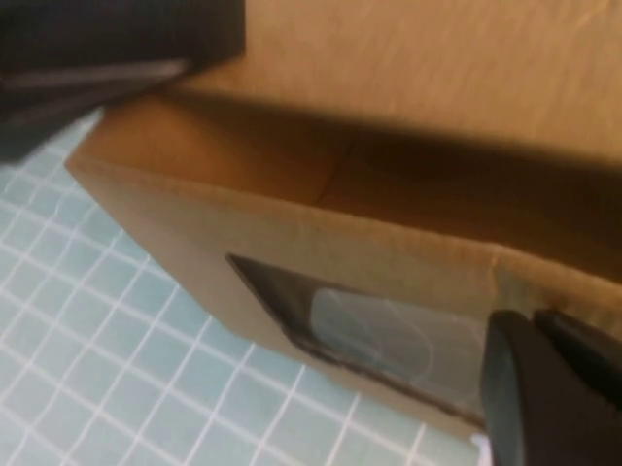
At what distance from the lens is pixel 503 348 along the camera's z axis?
10.0cm

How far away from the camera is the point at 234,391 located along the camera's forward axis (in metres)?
0.447

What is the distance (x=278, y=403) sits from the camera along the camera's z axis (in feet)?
1.409

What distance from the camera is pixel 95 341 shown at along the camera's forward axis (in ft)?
1.710

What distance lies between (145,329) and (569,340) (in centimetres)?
45.9

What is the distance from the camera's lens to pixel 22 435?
1.618ft

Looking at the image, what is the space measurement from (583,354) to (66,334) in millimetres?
525

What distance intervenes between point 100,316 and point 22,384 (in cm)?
8.7

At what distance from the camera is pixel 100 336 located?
0.522 meters

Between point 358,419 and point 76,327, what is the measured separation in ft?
0.925

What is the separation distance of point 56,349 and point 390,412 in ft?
1.020

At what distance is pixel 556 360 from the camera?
0.079 m

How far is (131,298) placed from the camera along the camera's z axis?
534 mm

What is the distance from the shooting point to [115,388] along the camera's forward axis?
487 mm

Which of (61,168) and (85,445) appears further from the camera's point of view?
(61,168)

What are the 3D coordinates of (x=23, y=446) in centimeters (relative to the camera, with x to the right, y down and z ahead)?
(-23.0, 17.0, 48.7)

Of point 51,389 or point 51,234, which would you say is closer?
point 51,389

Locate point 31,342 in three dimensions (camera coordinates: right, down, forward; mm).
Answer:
(-251, 95, 547)

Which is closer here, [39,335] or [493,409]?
[493,409]

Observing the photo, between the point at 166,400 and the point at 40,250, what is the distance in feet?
0.823

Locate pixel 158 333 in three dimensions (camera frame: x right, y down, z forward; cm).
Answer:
(-12.3, 8.0, 50.2)

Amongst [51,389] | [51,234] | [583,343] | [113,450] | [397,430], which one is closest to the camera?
[583,343]

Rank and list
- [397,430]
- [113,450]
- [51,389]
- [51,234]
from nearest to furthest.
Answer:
1. [397,430]
2. [113,450]
3. [51,389]
4. [51,234]
